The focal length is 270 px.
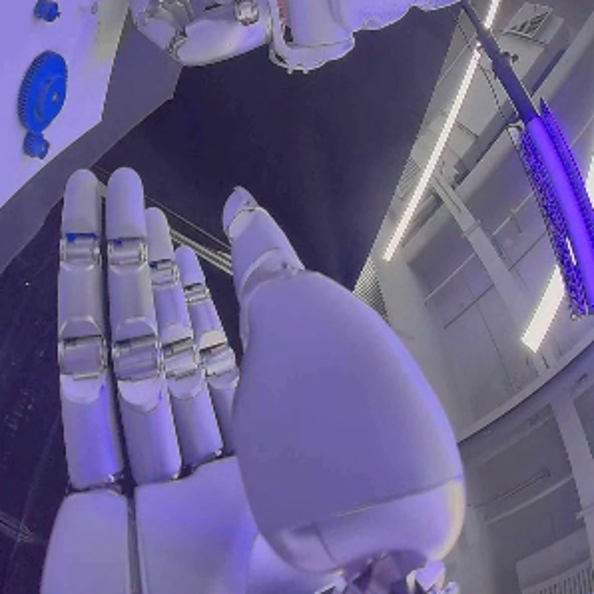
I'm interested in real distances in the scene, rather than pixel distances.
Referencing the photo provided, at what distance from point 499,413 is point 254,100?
6.255 ft

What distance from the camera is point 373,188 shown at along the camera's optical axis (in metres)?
1.36

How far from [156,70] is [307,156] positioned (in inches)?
32.50

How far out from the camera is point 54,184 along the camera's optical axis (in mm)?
254

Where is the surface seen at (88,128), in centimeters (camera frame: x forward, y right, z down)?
(28.4, -29.7, -19.7)

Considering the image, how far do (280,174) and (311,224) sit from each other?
262 millimetres

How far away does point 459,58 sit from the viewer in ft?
8.63

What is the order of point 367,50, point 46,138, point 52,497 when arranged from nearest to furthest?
point 46,138 → point 52,497 → point 367,50

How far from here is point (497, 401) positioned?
207.4cm

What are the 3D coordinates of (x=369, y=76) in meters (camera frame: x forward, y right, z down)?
(1.110, 0.365, -0.842)

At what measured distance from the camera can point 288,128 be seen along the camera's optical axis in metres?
1.10

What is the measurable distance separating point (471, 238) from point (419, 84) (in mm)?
1425

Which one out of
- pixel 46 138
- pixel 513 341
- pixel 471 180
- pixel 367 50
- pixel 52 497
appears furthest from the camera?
pixel 471 180

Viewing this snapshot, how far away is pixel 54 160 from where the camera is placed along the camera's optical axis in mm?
231

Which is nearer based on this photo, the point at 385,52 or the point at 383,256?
the point at 385,52

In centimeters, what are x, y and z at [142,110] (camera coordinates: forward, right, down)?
(49.2, -34.7, -34.4)

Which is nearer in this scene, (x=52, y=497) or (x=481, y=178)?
(x=52, y=497)

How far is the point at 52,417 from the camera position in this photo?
0.52 metres

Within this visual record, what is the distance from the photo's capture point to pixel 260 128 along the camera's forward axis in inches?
41.99

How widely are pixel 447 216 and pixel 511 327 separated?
49.68 inches

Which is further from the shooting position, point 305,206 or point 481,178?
point 481,178

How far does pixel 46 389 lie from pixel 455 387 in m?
3.06

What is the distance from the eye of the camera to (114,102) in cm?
33.2
